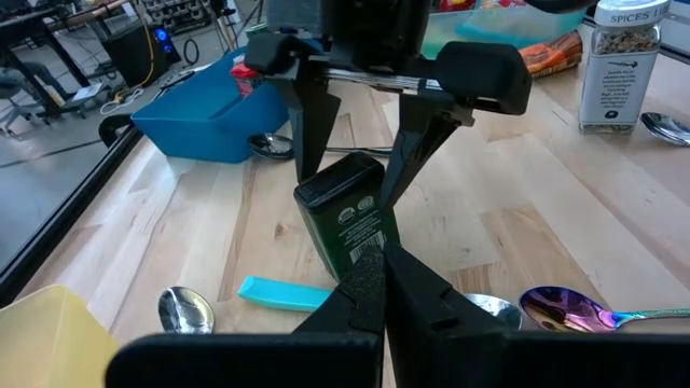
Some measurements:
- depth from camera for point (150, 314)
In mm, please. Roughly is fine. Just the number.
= 282
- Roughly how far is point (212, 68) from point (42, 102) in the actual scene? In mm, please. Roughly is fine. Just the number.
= 3795
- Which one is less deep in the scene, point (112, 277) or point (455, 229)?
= point (455, 229)
